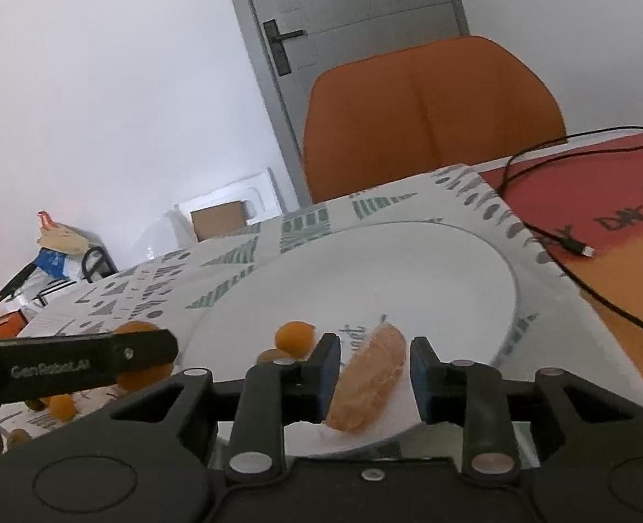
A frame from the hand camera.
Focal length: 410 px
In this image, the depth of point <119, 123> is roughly 162.8 centimeters.
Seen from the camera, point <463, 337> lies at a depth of 21.6 centimeters.
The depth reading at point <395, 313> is 27.2 centimeters.
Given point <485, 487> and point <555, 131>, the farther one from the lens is point <555, 131>.
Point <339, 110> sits 69.9 centimeters from the camera.
